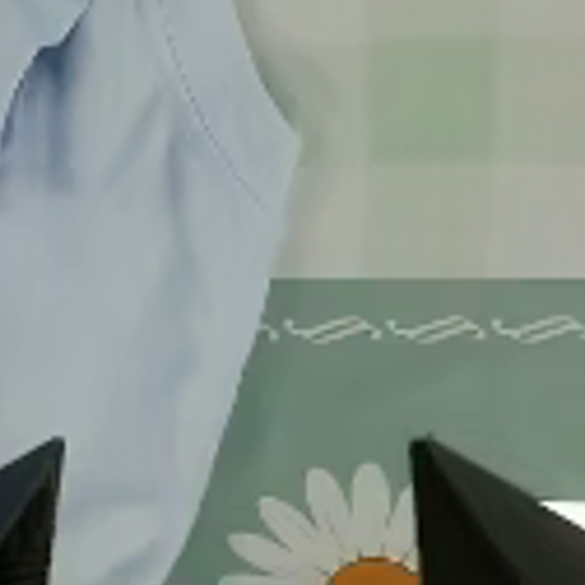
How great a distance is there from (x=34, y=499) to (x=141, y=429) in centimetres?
22.1

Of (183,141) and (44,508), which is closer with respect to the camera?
(44,508)

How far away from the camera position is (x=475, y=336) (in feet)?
1.25

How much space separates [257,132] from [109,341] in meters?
0.09

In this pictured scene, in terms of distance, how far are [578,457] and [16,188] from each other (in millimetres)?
225

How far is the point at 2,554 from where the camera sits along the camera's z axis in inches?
6.10

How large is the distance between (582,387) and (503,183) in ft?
0.27

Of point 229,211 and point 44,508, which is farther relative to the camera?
point 229,211

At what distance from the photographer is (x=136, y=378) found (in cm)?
38.3

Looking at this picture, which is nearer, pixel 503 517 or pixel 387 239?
pixel 503 517

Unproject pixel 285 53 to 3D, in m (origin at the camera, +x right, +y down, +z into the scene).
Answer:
(-0.002, -0.077, 0.341)

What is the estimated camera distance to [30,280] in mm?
372

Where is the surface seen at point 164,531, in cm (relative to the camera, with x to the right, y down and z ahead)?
(-4.9, 9.1, 40.6)

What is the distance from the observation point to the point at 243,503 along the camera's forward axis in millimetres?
407

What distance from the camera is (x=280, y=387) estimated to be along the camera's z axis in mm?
388

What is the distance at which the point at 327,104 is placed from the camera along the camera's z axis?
34.8 centimetres

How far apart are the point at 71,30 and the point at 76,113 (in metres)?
0.03

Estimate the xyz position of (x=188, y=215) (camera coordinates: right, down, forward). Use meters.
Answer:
(-0.036, -0.026, 0.362)

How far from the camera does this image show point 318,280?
14.66 inches

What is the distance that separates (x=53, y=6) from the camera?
33.4 cm
